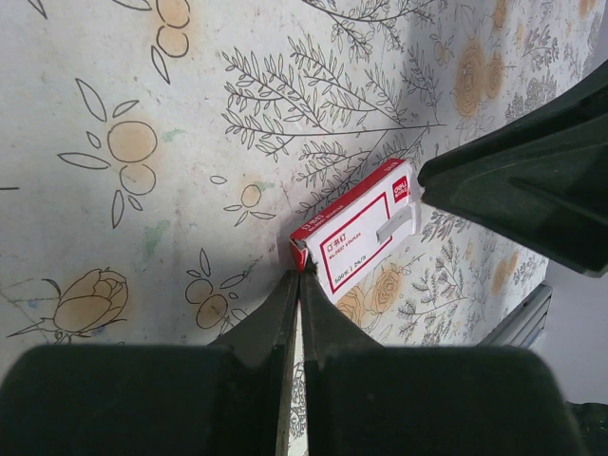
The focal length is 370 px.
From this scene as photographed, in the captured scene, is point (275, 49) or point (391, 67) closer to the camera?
point (275, 49)

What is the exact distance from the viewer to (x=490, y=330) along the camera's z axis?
39.4 centimetres

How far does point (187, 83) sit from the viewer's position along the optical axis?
0.340ft

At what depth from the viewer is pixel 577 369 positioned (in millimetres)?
608

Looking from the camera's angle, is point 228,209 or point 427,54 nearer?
point 228,209

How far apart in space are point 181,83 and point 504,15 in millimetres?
246

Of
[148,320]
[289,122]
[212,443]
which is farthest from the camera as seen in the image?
[289,122]

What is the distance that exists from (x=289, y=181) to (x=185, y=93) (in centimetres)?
4.9

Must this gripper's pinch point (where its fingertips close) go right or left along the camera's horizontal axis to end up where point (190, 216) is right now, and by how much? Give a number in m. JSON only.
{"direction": "left", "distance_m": 0.032}

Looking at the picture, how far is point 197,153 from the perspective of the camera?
0.110m

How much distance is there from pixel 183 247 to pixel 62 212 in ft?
0.113

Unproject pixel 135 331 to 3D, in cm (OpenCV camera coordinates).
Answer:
(-5.0, 2.9, 10.8)

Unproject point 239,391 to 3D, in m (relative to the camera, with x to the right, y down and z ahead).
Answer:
(-0.008, 0.019, 0.044)

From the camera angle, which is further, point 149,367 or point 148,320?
point 148,320

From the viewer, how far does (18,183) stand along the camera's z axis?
0.081 m

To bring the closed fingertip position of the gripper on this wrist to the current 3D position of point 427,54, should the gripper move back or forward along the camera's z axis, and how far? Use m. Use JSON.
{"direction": "forward", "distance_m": 0.040}

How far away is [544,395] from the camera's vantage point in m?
0.032

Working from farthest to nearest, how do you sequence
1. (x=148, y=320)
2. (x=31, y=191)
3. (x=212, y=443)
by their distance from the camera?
1. (x=148, y=320)
2. (x=31, y=191)
3. (x=212, y=443)

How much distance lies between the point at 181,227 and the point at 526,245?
0.481 feet

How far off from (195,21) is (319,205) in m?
0.080

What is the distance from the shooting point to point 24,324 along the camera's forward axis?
0.088m

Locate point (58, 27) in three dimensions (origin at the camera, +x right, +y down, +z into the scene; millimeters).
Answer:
(-54, -45, 80)

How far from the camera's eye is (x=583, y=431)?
0.329 metres

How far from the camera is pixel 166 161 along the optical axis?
104 millimetres

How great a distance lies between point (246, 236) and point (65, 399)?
10.0 cm

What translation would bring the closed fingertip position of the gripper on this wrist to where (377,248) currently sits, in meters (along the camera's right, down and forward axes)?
(0.036, -0.012, 0.018)

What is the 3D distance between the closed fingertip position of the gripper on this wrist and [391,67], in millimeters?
106
